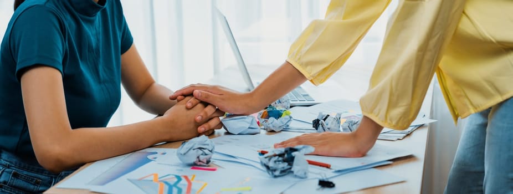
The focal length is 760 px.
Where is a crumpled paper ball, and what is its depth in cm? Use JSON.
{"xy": [287, 161], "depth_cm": 130.5}
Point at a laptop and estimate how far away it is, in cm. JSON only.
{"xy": [293, 95], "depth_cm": 203.9}
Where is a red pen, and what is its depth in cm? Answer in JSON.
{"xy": [308, 161], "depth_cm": 138.3}
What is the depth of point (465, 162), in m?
1.62
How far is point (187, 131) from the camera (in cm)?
160.7
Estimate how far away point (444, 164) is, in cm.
257.6
